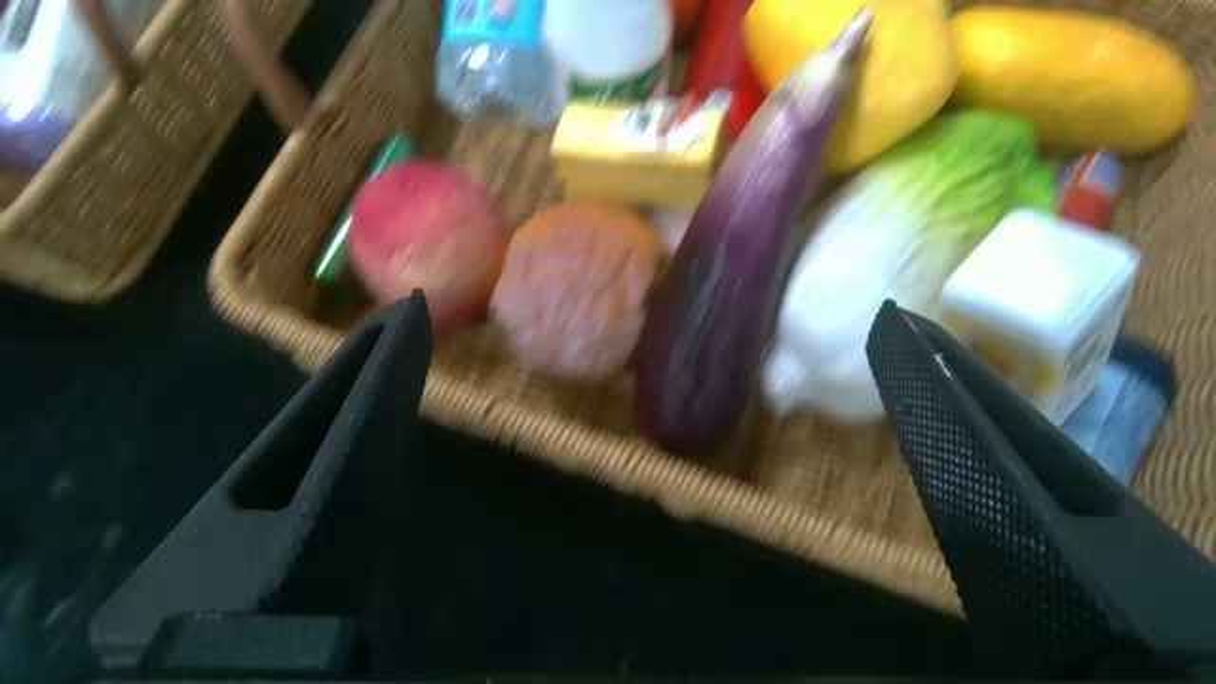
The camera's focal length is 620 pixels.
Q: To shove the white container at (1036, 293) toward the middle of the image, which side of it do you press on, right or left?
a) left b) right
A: b
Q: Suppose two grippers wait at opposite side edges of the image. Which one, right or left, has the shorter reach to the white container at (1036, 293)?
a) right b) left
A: a
